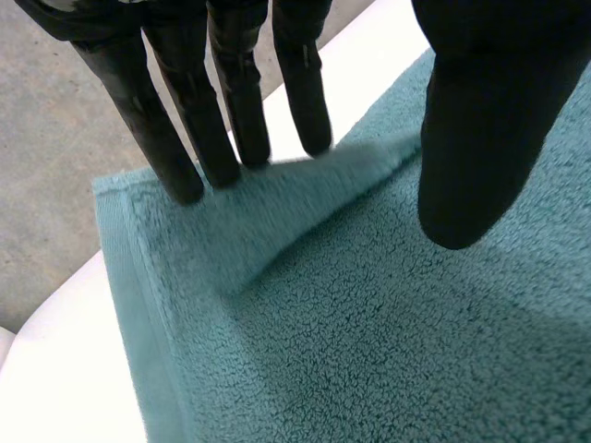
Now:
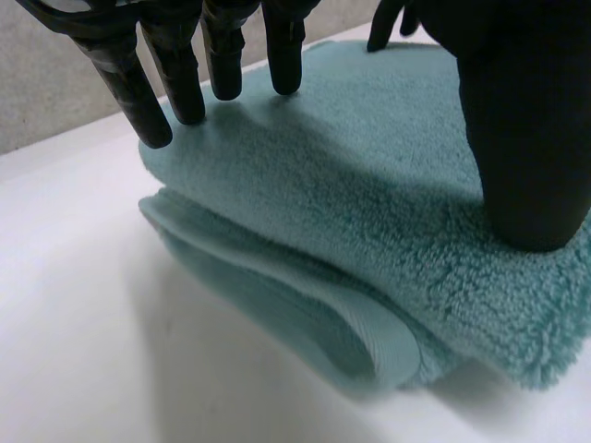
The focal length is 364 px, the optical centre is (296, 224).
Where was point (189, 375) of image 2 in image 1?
out of view
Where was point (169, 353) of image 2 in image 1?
out of view
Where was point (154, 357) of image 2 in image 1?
out of view
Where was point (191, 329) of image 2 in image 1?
out of view
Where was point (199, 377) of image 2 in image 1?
out of view
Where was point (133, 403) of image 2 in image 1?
out of view
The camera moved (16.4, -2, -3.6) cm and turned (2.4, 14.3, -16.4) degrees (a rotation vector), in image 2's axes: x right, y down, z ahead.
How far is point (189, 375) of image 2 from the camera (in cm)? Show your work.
In image 1: out of view, so can't triangulate
Depth ~ 19.1 cm
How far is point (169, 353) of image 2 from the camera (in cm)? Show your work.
In image 1: out of view, so can't triangulate
Depth ~ 20.1 cm
